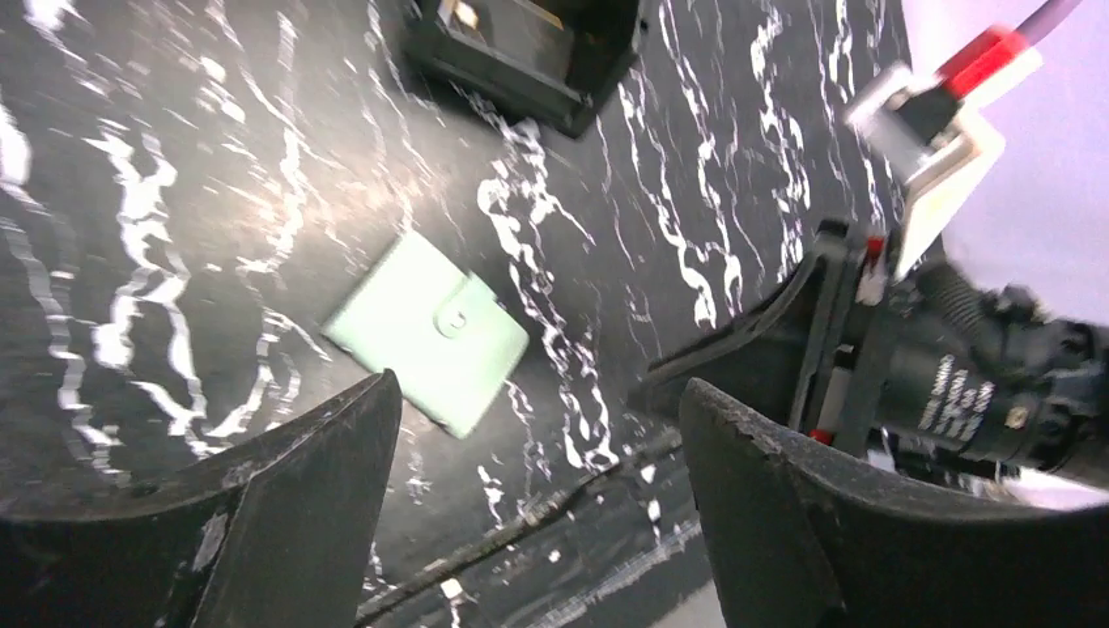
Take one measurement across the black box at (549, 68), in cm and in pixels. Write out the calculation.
True size ≈ 11.9 cm
Endpoints: (421, 68), (628, 68)
Size in the image = 628 - 421 = 207 px
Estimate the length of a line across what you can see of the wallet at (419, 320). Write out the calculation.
True size ≈ 10.4 cm
Endpoints: (366, 279), (501, 384)
Size in the image = sqrt((501 - 366)^2 + (384 - 279)^2) = 171 px
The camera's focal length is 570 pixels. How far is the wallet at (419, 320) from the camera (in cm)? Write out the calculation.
Depth = focal length * true size / size in the image = 570 * 10.4 / 171 = 34.7 cm
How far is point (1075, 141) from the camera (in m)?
0.535
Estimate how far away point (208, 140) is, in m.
0.286
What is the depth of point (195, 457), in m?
0.285
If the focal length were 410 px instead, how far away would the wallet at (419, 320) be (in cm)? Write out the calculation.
Depth = focal length * true size / size in the image = 410 * 10.4 / 171 = 24.9 cm
